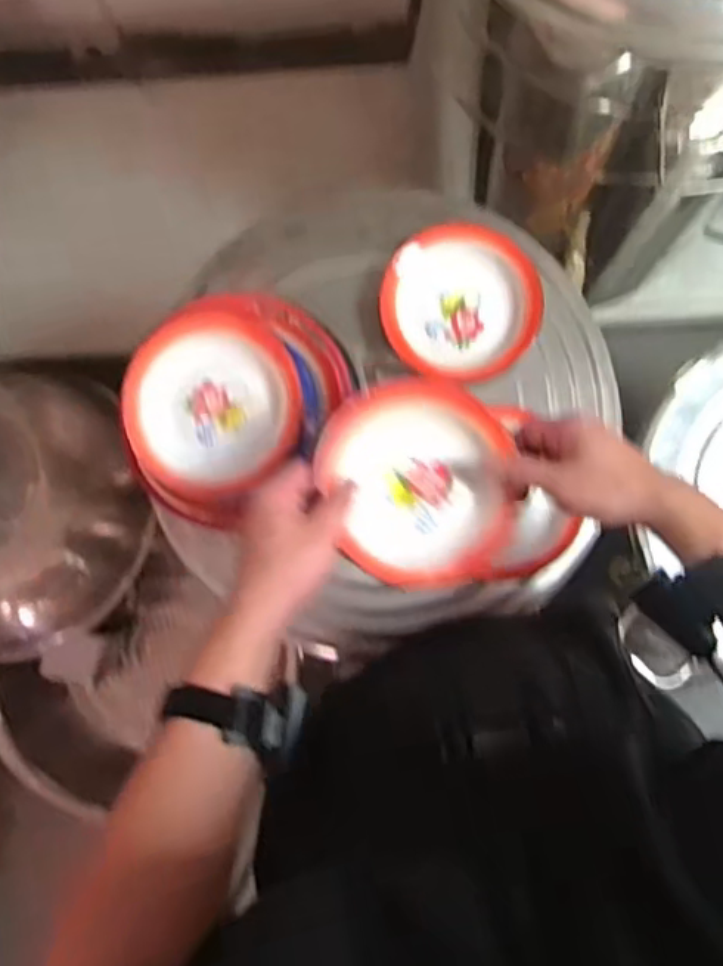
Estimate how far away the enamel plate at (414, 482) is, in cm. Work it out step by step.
Edge pixels: (411, 376), (411, 589)
Actual size: about 16.4 cm
Apparent size = 589 - 376 = 213 px
Focal length: about 830 px
Distance = focal length * actual size / apparent size = 830 * 16.4 / 213 = 63.9 cm
